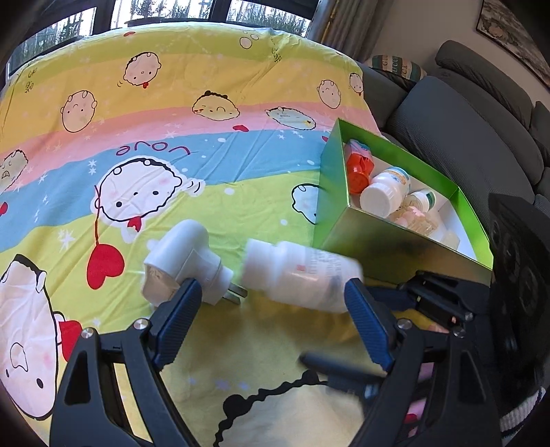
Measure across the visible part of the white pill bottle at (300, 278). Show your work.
Physical size ≈ 4.4 cm
Endpoints: (294, 305), (309, 247)
Size in pixels = √((309 − 294)² + (305 − 247)²) = 60 px
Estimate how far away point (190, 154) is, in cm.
24.6
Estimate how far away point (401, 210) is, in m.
0.236
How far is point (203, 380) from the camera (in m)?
0.105
